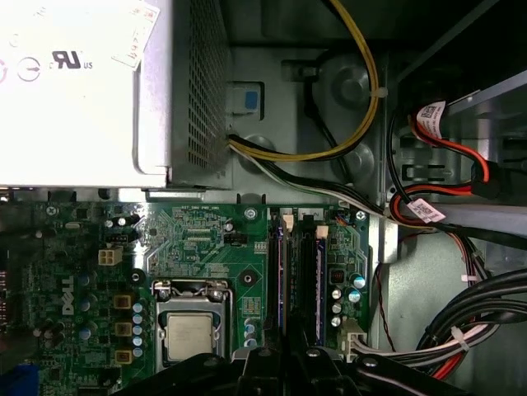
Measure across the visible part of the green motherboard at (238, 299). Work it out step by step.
True size ~ 24.2 cm
Endpoints: (6, 299), (368, 299)
Size in the image = 368 - 6 = 362 px
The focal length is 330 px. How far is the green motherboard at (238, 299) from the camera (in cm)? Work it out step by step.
Distance = focal length * true size / size in the image = 330 * 24.2 / 362 = 22.1 cm
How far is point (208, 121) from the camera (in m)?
0.130
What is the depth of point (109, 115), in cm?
7.4
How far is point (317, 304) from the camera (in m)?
0.203
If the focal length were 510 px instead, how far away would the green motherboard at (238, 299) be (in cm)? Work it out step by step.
Distance = focal length * true size / size in the image = 510 * 24.2 / 362 = 34.1 cm
